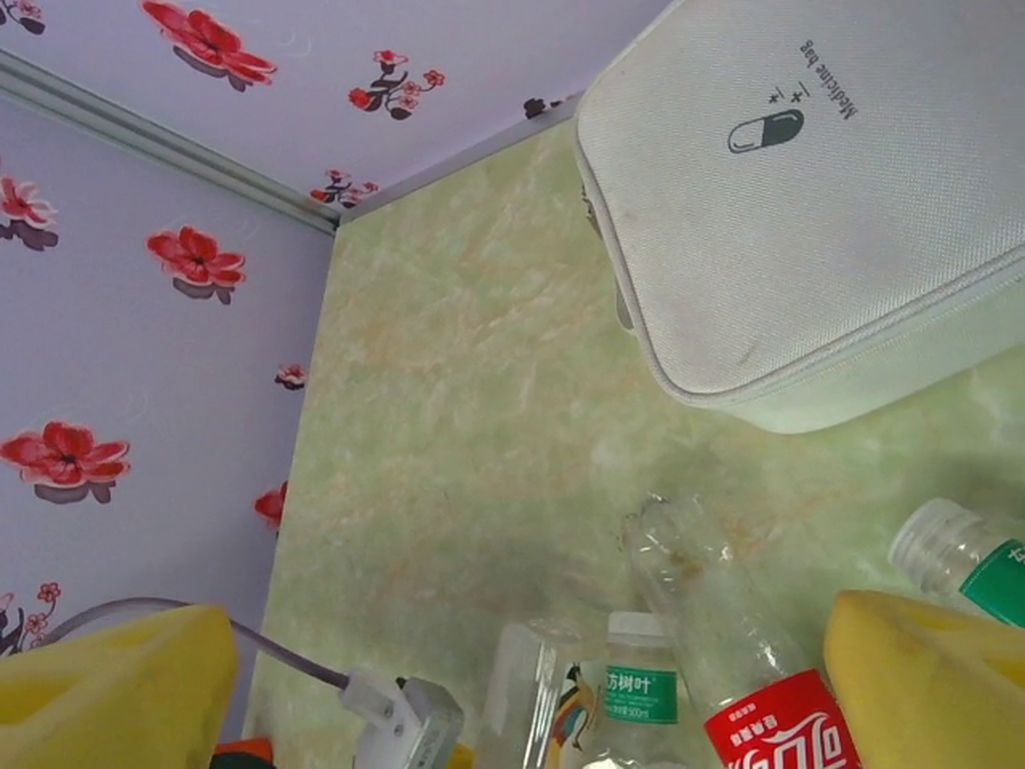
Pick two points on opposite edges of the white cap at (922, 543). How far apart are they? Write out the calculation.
Actual size ~ 3.7 cm
Opposite edges: (900, 569), (957, 504)
Size in the image = sqrt((957 - 900)**2 + (569 - 504)**2) = 86 px
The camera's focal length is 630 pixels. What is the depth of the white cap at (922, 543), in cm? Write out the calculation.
Depth = focal length * actual size / size in the image = 630 * 3.7 / 86 = 27.1 cm
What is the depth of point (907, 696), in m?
0.075
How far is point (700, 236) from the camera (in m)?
0.328
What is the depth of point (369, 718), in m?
0.347
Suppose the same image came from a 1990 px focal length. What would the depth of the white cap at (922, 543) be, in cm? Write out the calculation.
Depth = focal length * actual size / size in the image = 1990 * 3.7 / 86 = 85.6 cm
